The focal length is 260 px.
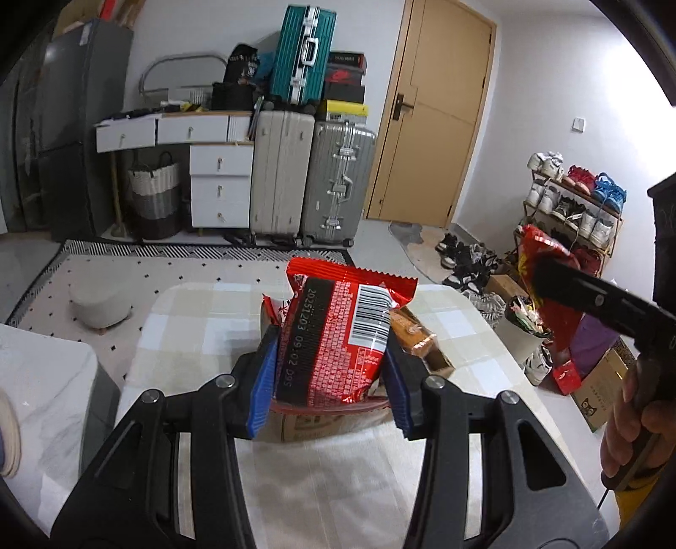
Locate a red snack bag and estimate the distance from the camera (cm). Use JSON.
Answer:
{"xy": [338, 333], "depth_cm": 10.7}

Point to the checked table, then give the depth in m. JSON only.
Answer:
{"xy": [178, 321], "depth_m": 0.474}

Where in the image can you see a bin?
[521,333]

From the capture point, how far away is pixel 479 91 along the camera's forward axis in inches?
91.58

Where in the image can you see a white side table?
(38,380)

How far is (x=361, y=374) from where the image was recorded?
3.84 inches

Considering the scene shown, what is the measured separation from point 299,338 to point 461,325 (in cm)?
64.4

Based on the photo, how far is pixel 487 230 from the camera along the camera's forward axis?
9.084 feet

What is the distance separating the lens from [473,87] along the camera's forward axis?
2.287 metres

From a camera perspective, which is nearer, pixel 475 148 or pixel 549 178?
pixel 549 178

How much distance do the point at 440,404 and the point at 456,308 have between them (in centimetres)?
71.9

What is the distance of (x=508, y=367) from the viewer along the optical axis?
0.506 metres

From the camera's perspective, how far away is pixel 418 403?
0.071 metres

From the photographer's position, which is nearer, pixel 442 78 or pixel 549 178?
pixel 549 178

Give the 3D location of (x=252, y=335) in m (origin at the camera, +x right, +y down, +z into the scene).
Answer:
(-0.162, 0.137, 0.493)

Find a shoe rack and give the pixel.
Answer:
(570, 202)

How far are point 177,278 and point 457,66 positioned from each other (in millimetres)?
3494

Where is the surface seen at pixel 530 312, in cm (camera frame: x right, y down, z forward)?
(110.8, 25.5, 114.0)

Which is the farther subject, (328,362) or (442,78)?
(442,78)

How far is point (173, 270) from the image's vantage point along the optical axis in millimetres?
1425

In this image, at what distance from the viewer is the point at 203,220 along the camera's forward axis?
5.544ft

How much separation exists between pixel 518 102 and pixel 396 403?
3.484 meters
